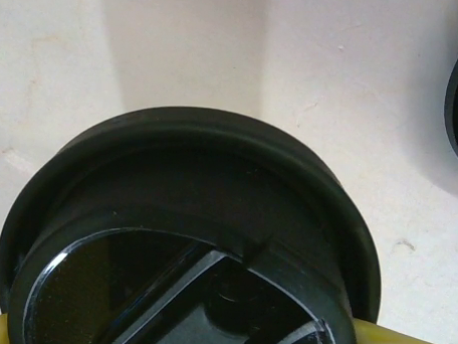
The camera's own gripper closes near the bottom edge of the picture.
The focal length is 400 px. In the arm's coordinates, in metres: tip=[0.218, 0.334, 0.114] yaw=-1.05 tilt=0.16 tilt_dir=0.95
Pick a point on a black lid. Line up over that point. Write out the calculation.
Black lid: at (186, 287)
Spot straight below the gripper: (179, 337)
Error right in the picture ≈ 0.002 m
Error up in the picture ≈ 0.018 m
Picture right, in the arm's axes = (cos(yaw), sin(yaw)) = (cos(-1.05), sin(-1.05)) = (0.498, -0.867)
Picture up, in the arm's axes = (-sin(yaw), cos(yaw)) = (0.867, 0.498)
Move = error right × picture right + error up × picture up = 0.002 × (0.498, -0.867) + 0.018 × (0.867, 0.498) = (0.017, 0.007) m
Goal = tip + move = (0.218, 0.334) + (0.017, 0.007) = (0.235, 0.341) m
Length of the move = √(0.017² + 0.007²) = 0.018 m
Lined up to begin with (within 0.02 m)? 0.018 < 0.02, so yes
